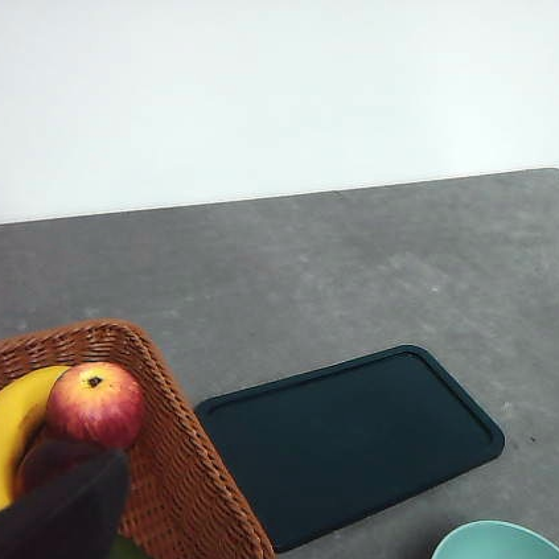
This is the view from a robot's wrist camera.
Query: Quick one: is the banana at column 0, row 430 right or left of the gripper in the frame?
Result: Left.
Query: is the wicker basket at column 188, row 514 down or up from the banana at column 0, row 430 in the frame
Result: Down.
Query: To end up at the banana at column 0, row 430, should the wicker basket at column 188, row 514 be nudged left or right?
Result: Left.
